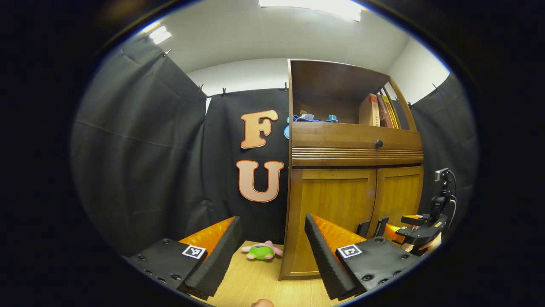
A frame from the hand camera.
### Find the real distance, not the image one, between the spot at (368,152) and the spot at (252,215). Give it in millimetres.
820 millimeters

### Calculate the distance from the spot at (210,157) to the spot at (289,183). Give it in millimetres.
749 millimeters

### Please identify which of the spot at (252,215) and the spot at (266,59) is nearest the camera.
The spot at (252,215)

### what depth is the spot at (368,152) at
Give it in millimetres.
335 millimeters

### how far apart the spot at (356,236) and the spot at (266,59)
Give it in millimetres.
2760 millimeters

### Compared with the spot at (289,183), is the spot at (271,155) farther from the camera? Answer yes or no.
Yes

### Estimate how far from the lens the spot at (210,157) is. Give it in millimetres.
911 millimeters

